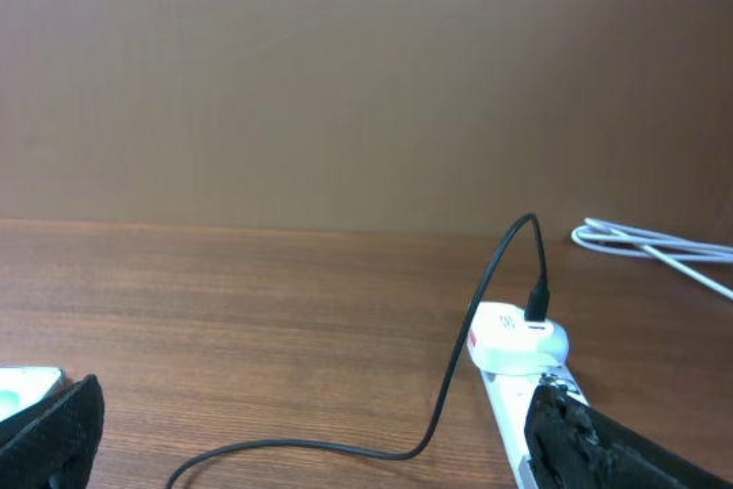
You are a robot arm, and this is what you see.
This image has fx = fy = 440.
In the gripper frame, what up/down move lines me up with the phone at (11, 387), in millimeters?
The gripper should go 174 millimeters down.
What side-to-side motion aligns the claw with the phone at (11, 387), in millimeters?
240 millimeters left, approximately.
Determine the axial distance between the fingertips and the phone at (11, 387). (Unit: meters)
0.190 meters along the approach axis.
